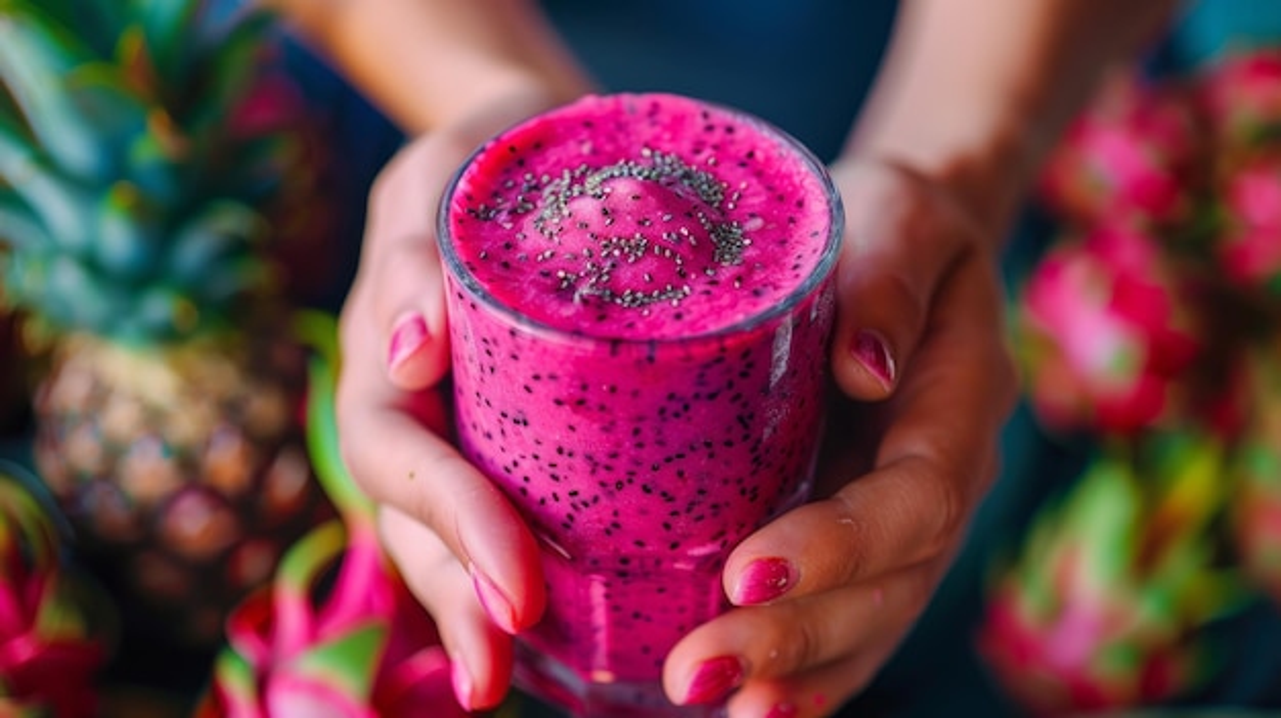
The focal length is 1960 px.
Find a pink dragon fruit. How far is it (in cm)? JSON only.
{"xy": [1108, 334], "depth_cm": 76.5}
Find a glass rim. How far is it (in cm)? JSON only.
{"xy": [686, 338], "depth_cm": 44.3}
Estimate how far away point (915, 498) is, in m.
0.53
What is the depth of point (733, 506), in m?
0.49
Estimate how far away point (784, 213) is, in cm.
48.9
